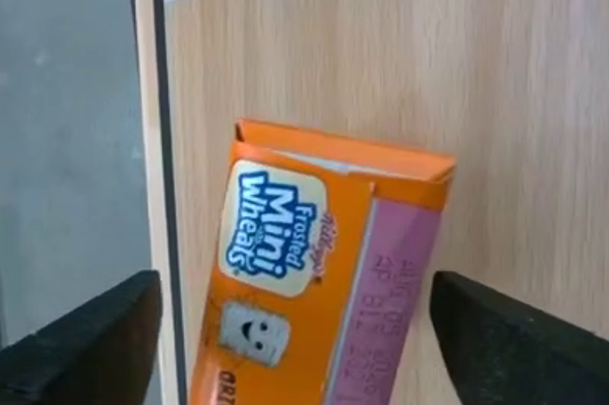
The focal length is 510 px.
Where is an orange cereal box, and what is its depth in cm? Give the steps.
Position in the image: (318, 310)
Edge pixels: (208, 292), (407, 329)
Size in the image = √((407 − 208)² + (329 − 292)²) = 202 px
Actual size ≈ 3.7 cm
Depth = focal length × actual size / size in the image = 510 × 3.7 / 202 = 9.3 cm
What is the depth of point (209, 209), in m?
0.231
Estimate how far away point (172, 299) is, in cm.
25.4
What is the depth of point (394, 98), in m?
0.199
